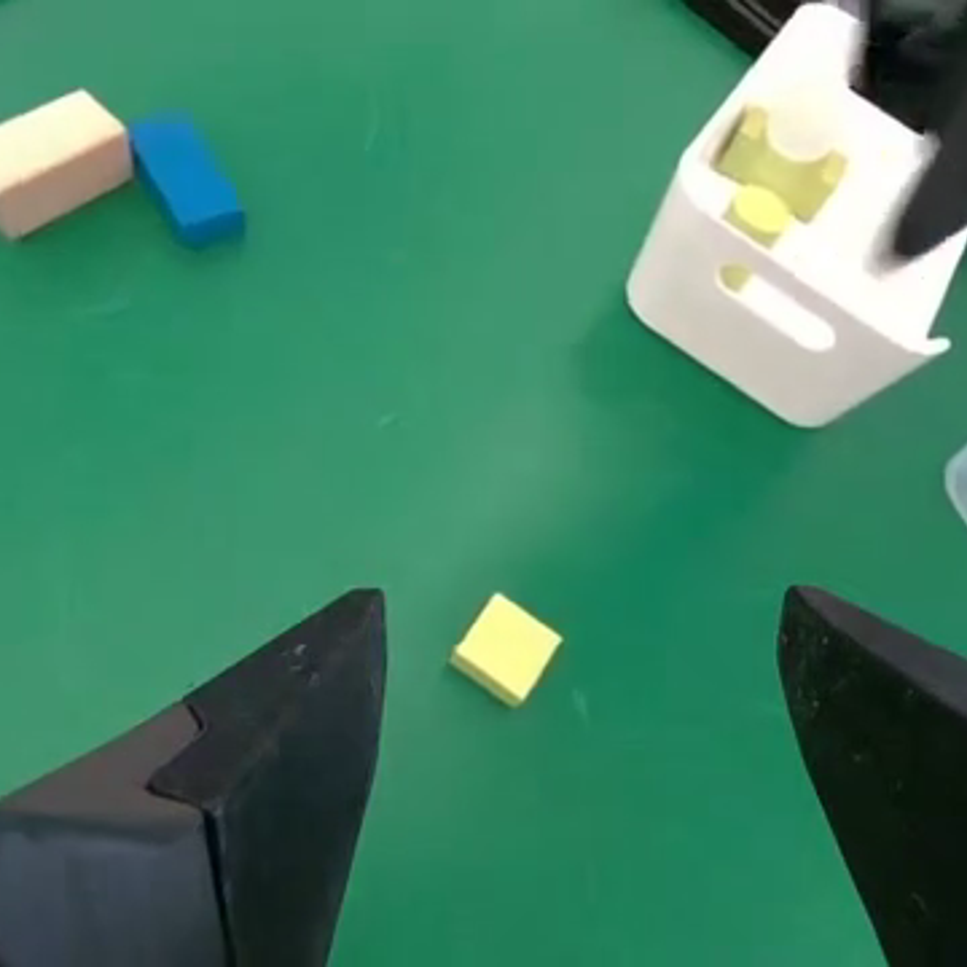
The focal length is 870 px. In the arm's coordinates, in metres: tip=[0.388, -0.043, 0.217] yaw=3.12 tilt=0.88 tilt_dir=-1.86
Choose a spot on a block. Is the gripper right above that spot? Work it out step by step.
Block: at (509, 648)
Where the gripper would land: (337, 841)
Error right in the image ≈ 0.056 m
Error up in the image ≈ 0.067 m
Image right, in the arm's axes = (cos(yaw), sin(yaw)) = (cos(3.12), sin(3.12)) = (-1.000, 0.022)
Image up, in the arm's axes = (-sin(yaw), cos(yaw)) = (-0.022, -1.000)
Move = error right × image right + error up × image up = 0.056 × (-1.000, 0.022) + 0.067 × (-0.022, -1.000) = (-0.057, -0.066) m
Goal = tip + move = (0.388, -0.043) + (-0.057, -0.066) = (0.331, -0.109) m
Distance to move = √((-0.057)² + (-0.066)²) = 0.087 m
Lined up (within 0.02 m)? 0.087 ≥ 0.02, so no
